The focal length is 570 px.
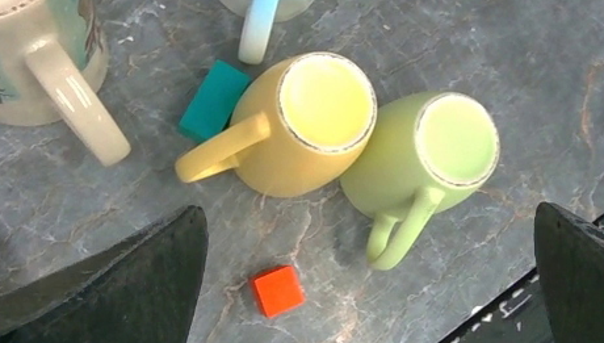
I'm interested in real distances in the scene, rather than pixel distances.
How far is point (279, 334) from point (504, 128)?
9.46 inches

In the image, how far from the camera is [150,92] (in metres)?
0.38

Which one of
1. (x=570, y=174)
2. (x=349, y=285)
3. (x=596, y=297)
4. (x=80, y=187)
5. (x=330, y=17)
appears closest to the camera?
(x=596, y=297)

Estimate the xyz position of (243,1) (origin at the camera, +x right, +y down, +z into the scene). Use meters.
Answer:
(-0.038, -0.113, 0.380)

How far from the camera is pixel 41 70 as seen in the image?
0.901 feet

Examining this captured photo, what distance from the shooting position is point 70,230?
359mm

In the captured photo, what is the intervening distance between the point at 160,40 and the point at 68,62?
0.11 meters

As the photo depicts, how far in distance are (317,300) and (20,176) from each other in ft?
0.65

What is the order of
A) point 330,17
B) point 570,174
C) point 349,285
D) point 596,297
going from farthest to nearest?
1. point 570,174
2. point 330,17
3. point 349,285
4. point 596,297

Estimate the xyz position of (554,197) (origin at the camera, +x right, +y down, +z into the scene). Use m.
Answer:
(0.211, 0.022, 0.454)

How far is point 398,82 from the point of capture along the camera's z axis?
43.1 centimetres

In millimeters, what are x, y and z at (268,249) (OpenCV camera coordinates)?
(-21, 51, 387)

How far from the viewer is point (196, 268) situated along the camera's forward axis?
0.479 ft

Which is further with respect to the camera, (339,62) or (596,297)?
(339,62)

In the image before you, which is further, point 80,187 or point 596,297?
point 80,187

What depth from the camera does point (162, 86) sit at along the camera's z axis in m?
0.39

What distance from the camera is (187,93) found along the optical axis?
38.9 cm

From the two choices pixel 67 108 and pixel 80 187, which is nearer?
pixel 67 108

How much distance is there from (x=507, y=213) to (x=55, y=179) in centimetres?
32.1

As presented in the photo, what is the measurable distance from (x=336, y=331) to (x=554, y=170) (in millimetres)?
228

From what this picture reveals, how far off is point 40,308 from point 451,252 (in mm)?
367

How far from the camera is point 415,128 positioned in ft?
1.04

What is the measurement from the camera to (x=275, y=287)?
359 mm
